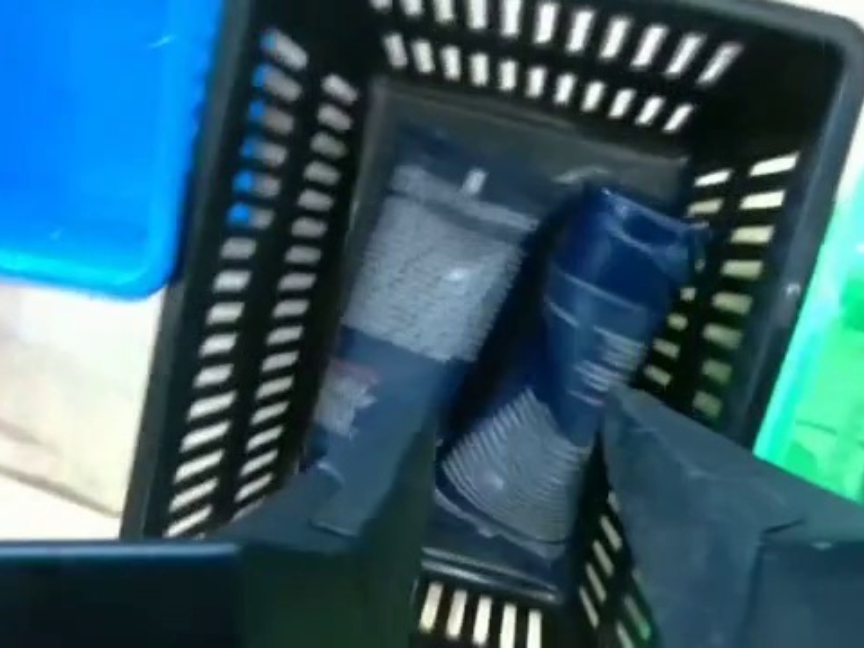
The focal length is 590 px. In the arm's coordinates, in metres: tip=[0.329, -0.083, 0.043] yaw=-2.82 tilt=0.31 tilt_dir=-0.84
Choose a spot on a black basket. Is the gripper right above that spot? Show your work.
Black basket: at (713, 80)
Going straight down, the gripper lands at: (537, 392)
Error right in the image: about 0.035 m
Error up in the image: about 0.067 m
Image right, in the arm's axes = (cos(yaw), sin(yaw)) = (cos(-2.82), sin(-2.82)) = (-0.949, -0.316)
Image up, in the arm's axes = (-sin(yaw), cos(yaw)) = (0.316, -0.949)
Move = error right * image right + error up * image up = 0.035 * (-0.949, -0.316) + 0.067 * (0.316, -0.949) = (-0.012, -0.075) m
New position = tip + move = (0.329, -0.083) + (-0.012, -0.075) = (0.317, -0.158) m
Distance to move = sqrt((-0.012)^2 + (-0.075)^2) = 0.076 m
Lined up (within 0.02 m)? 0.076 >= 0.02, so no
